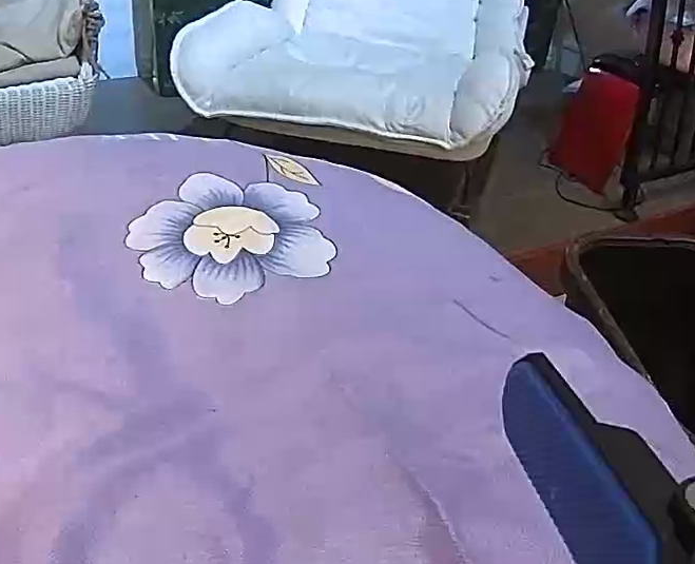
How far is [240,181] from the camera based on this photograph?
482mm

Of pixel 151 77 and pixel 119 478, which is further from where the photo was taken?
pixel 151 77

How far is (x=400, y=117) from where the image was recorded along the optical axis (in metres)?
1.249

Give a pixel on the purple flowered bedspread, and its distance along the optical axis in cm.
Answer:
(136, 367), 32.9 cm

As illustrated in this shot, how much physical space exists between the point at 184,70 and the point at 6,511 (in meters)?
1.219

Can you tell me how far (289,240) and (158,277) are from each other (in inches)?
3.57

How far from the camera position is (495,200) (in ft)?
5.452

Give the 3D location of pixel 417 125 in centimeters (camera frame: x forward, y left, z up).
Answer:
(124.1, -14.0, 30.0)

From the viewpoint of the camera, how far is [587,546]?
8.7 cm

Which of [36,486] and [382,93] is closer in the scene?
[36,486]

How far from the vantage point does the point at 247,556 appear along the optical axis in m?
0.231

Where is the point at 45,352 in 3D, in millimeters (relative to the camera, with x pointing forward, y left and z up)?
(325, 161, -43)

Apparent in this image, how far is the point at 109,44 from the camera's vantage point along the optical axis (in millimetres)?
2358

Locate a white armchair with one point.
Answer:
[368,40]

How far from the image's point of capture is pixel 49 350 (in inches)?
12.87

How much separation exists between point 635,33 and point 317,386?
1.704 metres

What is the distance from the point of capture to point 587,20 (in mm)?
2659

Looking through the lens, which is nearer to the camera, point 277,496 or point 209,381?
point 277,496

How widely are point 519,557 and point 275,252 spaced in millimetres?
255
